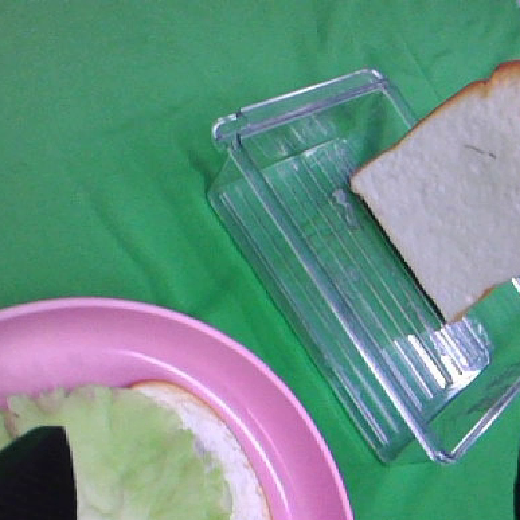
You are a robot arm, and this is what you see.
From the end effector fingertips to the plate at pixel (x=31, y=348) it is 0.173 meters.
